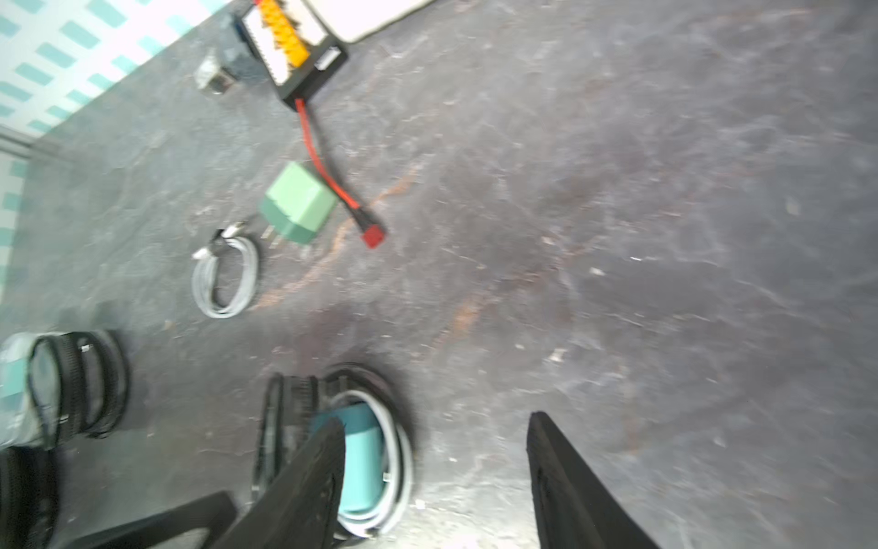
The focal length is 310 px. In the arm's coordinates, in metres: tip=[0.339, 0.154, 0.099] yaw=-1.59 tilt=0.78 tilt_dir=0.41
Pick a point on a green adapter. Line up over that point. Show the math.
Green adapter: pixel (300, 201)
Going straight down, the gripper lands at: (492, 398)
Gap right in the picture ≈ -0.128 m
Gap up in the picture ≈ 0.120 m
Picture right, in the arm's axes = (cos(yaw), sin(yaw)) = (cos(-1.59), sin(-1.59)) = (-0.019, -1.000)
Picture up, in the arm's axes = (-sin(yaw), cos(yaw)) = (1.000, -0.019)
Move = gap right × picture right + gap up × picture up = -0.128 × (-0.019, -1.000) + 0.120 × (1.000, -0.019) = (0.122, 0.126) m
Goal = tip + move = (0.339, 0.154) + (0.122, 0.126) = (0.461, 0.280) m
Distance to move = √(0.122² + 0.126²) = 0.175 m
Lined up already (within 0.02 m)? 0.175 ≥ 0.02, so no
